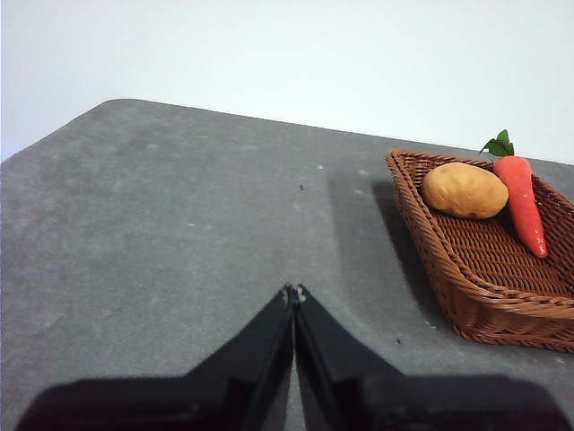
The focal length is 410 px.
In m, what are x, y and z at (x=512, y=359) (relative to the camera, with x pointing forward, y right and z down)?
(0.311, 0.166, 0.109)

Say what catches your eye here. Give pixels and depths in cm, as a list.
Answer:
- wicker basket [467, 296]: 28.1 cm

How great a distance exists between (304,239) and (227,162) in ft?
0.640

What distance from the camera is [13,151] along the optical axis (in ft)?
2.412

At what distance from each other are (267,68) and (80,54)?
12.14 inches

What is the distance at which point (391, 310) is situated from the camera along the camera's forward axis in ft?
1.113

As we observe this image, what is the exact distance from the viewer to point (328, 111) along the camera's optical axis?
74.3 centimetres

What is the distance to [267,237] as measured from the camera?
404mm

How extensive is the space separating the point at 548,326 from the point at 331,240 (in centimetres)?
19.8

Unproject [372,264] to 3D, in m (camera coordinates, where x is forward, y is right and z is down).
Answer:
(0.392, 0.076, 0.047)

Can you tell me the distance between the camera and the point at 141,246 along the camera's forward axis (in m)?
0.359

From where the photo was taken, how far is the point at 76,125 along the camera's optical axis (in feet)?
1.916

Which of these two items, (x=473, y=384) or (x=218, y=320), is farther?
(x=218, y=320)

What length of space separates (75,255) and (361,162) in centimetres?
42.7

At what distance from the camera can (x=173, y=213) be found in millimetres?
414

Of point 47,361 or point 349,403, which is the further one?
point 47,361

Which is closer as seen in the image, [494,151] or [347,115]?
[494,151]

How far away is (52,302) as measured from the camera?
0.943 ft
